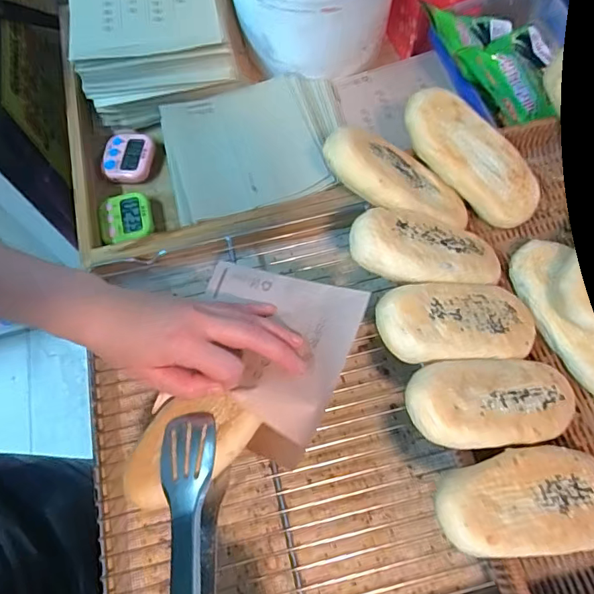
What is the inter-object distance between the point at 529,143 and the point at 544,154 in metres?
0.021

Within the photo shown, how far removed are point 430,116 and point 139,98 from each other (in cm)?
35.8

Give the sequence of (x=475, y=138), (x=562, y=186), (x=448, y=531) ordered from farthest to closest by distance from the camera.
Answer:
(x=562, y=186), (x=475, y=138), (x=448, y=531)

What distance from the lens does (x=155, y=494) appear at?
34.8cm

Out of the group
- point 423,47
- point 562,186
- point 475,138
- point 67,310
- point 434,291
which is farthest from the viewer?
point 423,47

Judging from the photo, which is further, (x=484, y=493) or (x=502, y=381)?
(x=502, y=381)

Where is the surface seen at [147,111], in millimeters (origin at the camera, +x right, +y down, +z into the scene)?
(-186, -231, 605)

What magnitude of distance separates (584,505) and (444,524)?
11.1 cm

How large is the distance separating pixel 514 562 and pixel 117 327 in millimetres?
341

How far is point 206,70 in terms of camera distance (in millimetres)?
566

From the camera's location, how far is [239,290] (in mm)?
434

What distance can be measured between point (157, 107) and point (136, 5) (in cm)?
11.4

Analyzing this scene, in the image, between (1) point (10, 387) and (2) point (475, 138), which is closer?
(2) point (475, 138)

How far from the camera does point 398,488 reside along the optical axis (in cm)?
44.3

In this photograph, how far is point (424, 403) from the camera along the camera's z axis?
0.333 metres

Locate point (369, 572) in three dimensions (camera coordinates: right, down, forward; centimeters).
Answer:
(6.2, 23.4, 41.1)

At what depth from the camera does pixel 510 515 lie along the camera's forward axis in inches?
12.16

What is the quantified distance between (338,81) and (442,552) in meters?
0.546

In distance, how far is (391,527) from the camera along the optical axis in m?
0.429

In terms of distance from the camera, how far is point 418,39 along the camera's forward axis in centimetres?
60.3

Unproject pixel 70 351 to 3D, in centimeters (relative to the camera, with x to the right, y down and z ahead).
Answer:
(-64.5, 15.5, 137.8)

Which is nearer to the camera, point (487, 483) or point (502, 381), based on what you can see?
point (487, 483)

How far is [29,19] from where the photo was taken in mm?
1017
